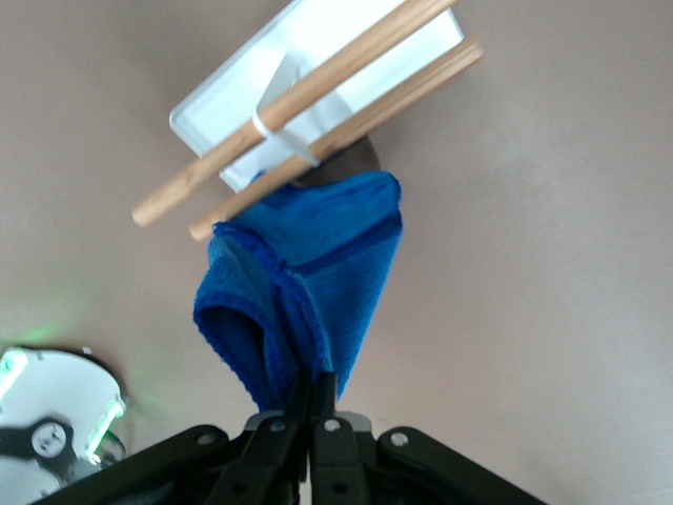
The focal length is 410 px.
I'd like to know which is nearer the camera: the towel at (305,285) or the rods at (347,64).
The towel

Estimate the distance from the camera to pixel (273,379).
154 mm

how far away is pixel (84,490) from the camera in this shot
91 mm

Of pixel (42,444) and pixel (460,185), which sits deeper in the scene?
Pixel (42,444)

Measure how much further back pixel (185,318) is relative to pixel (115,219).
97 mm

